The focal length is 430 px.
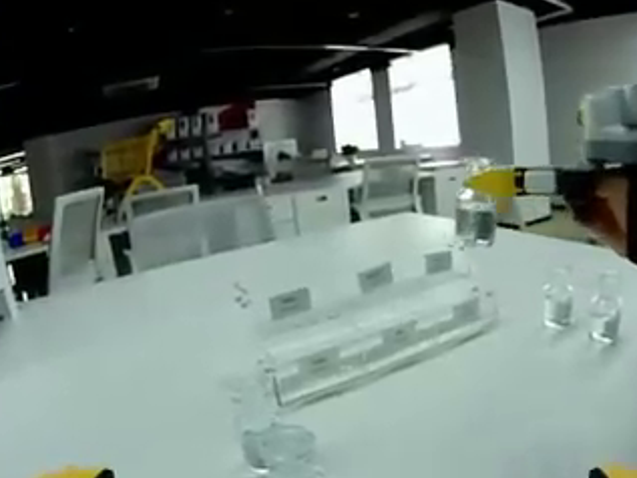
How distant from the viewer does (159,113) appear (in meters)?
5.576

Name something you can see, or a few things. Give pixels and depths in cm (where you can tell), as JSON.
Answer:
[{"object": "clear reagent rack", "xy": [374, 338]}, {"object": "white table", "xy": [495, 462], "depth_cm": 31.1}]

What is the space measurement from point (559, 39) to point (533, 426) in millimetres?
5756

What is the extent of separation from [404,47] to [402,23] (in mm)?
443

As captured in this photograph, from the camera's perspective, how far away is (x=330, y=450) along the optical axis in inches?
14.38

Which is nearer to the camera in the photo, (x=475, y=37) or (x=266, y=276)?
(x=266, y=276)

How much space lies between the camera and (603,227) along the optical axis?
1.120ft

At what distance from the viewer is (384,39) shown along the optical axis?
5371mm

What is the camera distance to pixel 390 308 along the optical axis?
53.5 cm

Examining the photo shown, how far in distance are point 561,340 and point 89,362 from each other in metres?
0.717

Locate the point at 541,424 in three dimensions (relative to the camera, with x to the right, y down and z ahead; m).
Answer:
(0.216, 0.179, 0.346)

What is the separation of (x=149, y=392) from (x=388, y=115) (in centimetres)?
563.6

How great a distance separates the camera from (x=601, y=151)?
0.309 metres

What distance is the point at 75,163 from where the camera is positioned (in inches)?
195.47

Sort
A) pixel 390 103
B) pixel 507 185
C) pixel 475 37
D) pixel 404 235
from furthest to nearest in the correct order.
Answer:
1. pixel 390 103
2. pixel 475 37
3. pixel 404 235
4. pixel 507 185

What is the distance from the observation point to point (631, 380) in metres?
0.372

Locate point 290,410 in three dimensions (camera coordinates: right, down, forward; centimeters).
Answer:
(-3.3, 18.7, 44.2)

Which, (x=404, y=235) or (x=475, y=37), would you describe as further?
(x=475, y=37)
